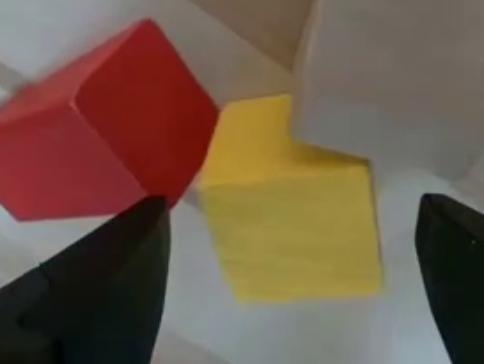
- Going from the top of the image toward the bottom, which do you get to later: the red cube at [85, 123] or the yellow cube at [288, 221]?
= the yellow cube
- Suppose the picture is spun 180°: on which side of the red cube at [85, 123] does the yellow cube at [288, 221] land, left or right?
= left
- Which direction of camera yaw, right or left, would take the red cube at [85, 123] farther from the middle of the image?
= right
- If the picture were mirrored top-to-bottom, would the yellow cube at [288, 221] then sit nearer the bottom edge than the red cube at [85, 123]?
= no
